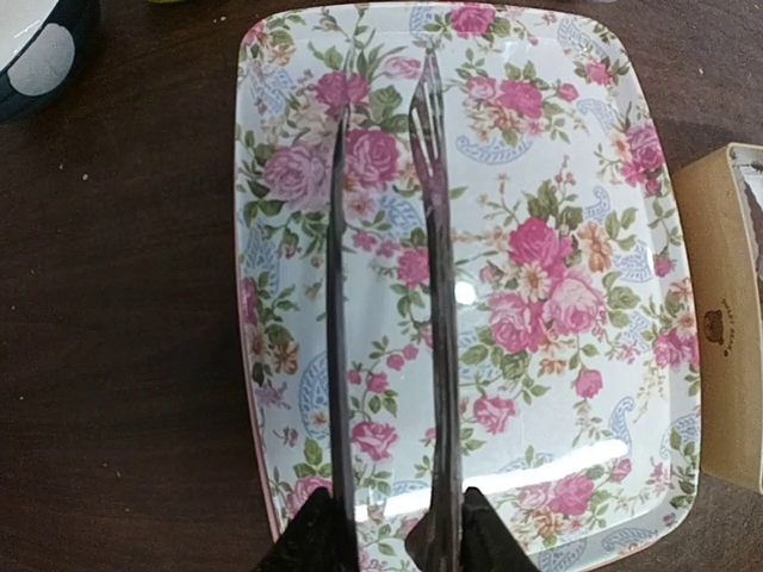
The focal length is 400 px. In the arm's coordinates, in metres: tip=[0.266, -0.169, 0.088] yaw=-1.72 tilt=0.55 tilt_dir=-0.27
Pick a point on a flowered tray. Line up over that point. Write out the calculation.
Flowered tray: pixel (578, 327)
Going straight down, the gripper lands at: (383, 441)
Error right in the picture ~ 0.091 m
Error up in the picture ~ 0.049 m
Picture right, in the arm's axes = (cos(yaw), sin(yaw)) = (cos(-1.72), sin(-1.72)) = (-0.149, -0.989)
Picture up, in the arm's axes = (-sin(yaw), cos(yaw)) = (0.989, -0.149)
Move = error right * picture right + error up * picture up = 0.091 * (-0.149, -0.989) + 0.049 * (0.989, -0.149) = (0.035, -0.097) m
Goal = tip + move = (0.266, -0.169) + (0.035, -0.097) = (0.301, -0.266) m
Distance to move = sqrt(0.035**2 + (-0.097)**2) = 0.103 m
Lined up already (within 0.02 m)? 0.103 >= 0.02, so no
